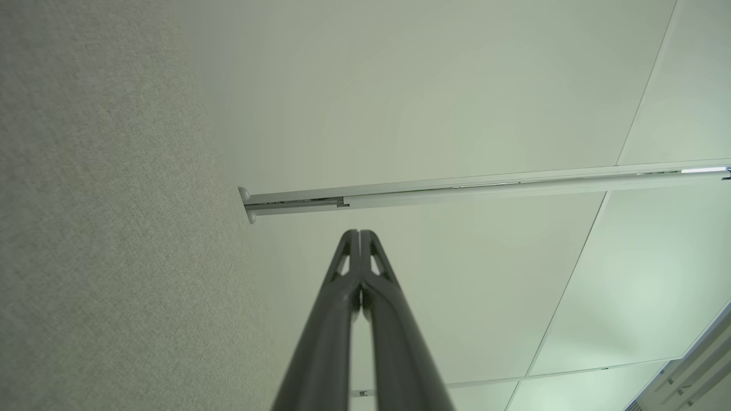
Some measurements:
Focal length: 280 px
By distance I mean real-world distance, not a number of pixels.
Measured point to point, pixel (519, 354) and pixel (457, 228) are 78.3 centimeters apart.
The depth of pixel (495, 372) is 126.1 centimeters.
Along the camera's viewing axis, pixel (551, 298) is 103.5 centimeters out.
